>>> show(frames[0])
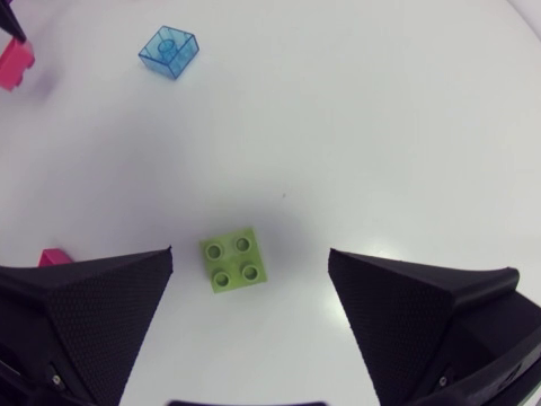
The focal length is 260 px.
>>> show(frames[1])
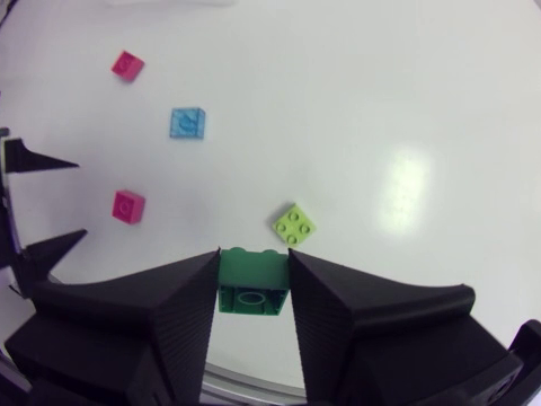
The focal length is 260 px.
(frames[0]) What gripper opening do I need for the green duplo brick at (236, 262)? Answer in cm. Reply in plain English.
About 3.2 centimetres across.
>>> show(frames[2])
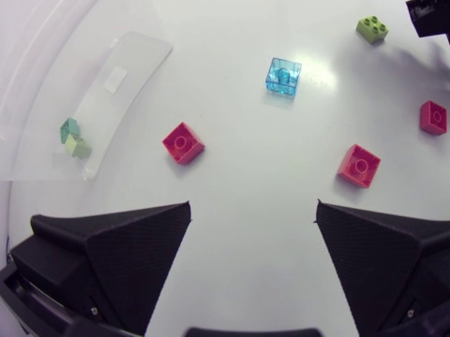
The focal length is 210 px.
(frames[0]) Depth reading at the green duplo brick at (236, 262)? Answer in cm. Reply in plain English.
Maybe 13.8 centimetres.
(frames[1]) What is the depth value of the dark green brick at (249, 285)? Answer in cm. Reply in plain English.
Approximately 10.1 centimetres.
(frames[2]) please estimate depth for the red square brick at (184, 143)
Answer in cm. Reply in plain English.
Looks like 21.7 centimetres.
